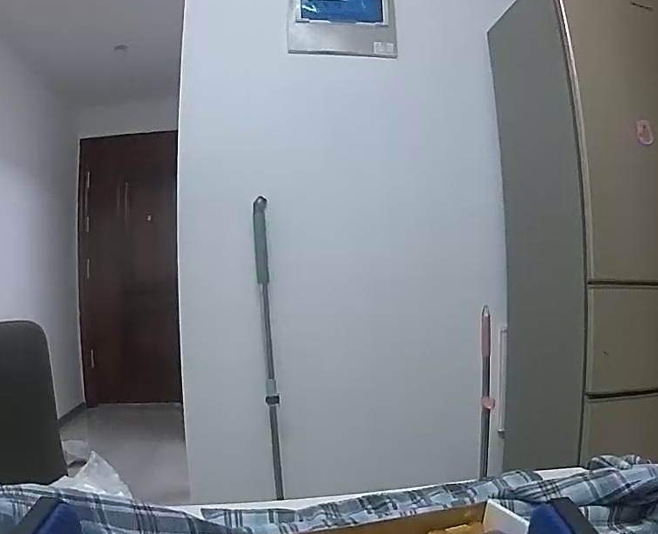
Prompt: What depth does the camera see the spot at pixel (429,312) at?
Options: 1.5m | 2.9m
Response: 1.5m

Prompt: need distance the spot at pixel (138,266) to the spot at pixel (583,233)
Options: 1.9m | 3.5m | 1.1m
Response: 3.5m

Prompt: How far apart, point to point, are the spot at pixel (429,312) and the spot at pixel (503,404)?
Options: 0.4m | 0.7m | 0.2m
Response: 0.4m

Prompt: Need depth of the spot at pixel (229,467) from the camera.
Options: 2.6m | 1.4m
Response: 1.4m

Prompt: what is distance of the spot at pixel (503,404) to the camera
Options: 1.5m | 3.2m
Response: 1.5m

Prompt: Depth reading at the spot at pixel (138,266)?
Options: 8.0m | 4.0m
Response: 4.0m

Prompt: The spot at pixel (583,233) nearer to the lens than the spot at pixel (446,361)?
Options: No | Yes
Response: Yes

